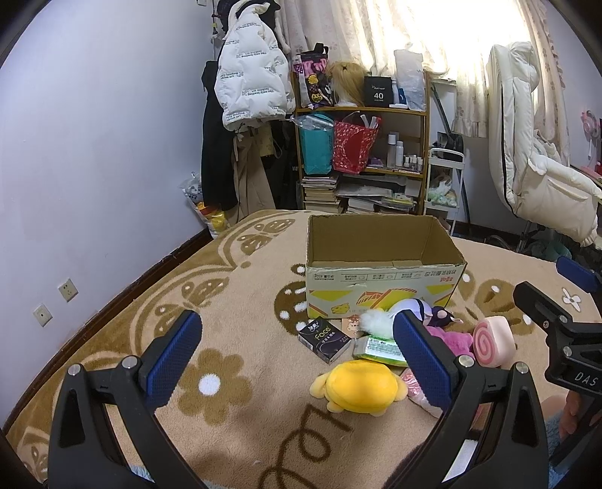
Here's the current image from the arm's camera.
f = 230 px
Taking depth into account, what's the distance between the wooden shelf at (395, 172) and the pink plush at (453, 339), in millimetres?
995 millimetres
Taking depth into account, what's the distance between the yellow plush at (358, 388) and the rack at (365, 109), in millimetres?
1138 millimetres
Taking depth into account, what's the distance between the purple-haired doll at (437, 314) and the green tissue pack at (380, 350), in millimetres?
105 millimetres
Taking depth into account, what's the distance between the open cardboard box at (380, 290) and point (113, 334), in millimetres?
502 millimetres
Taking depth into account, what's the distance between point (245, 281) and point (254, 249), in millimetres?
133 millimetres
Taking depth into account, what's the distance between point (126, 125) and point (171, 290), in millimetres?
954 millimetres
